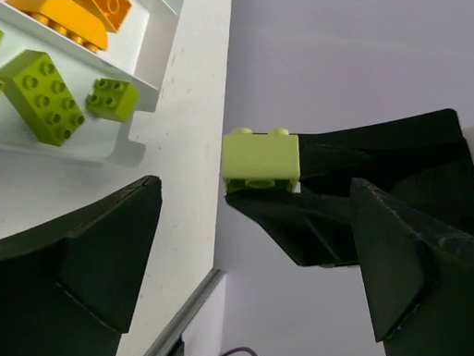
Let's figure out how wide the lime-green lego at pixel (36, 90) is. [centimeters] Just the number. 3.7
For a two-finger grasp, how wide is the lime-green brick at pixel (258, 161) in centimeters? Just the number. 2.5
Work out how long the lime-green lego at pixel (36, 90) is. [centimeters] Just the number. 6.6
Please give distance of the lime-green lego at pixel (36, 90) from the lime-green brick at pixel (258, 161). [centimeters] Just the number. 17.8
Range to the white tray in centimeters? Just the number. 36.9
